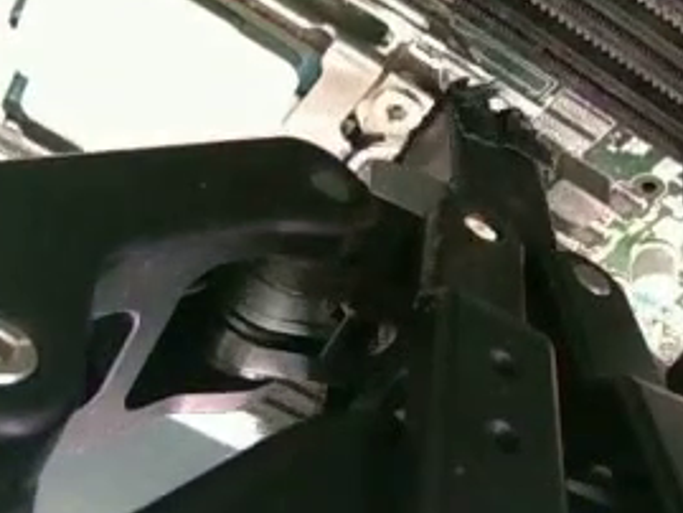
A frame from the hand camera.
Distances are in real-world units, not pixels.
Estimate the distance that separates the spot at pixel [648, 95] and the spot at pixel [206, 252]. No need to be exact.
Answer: 3 inches
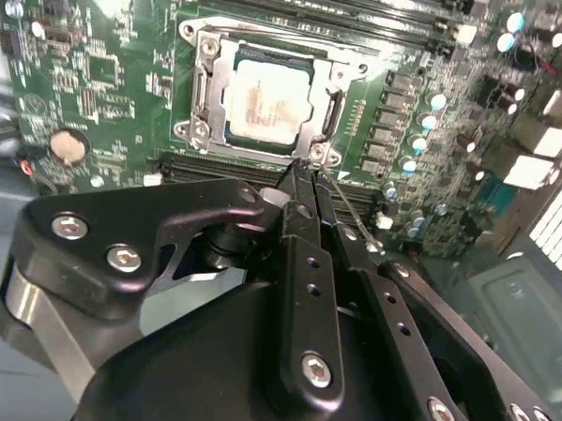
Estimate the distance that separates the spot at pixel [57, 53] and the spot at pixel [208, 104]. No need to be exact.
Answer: 3 inches
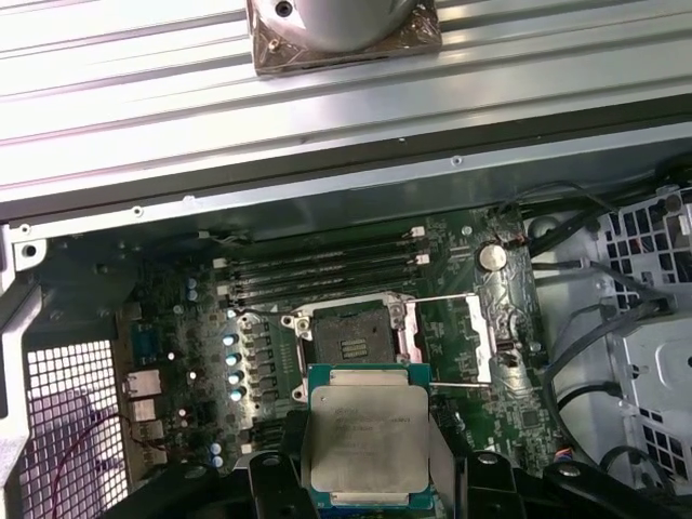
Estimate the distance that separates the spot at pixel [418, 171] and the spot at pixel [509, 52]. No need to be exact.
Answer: 10 inches
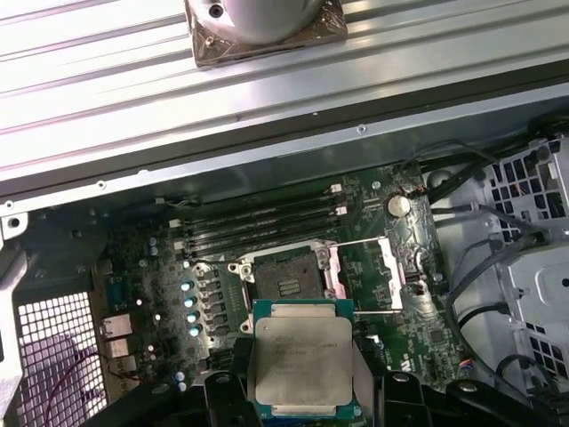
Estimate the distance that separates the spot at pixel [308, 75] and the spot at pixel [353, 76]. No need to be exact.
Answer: 2 inches
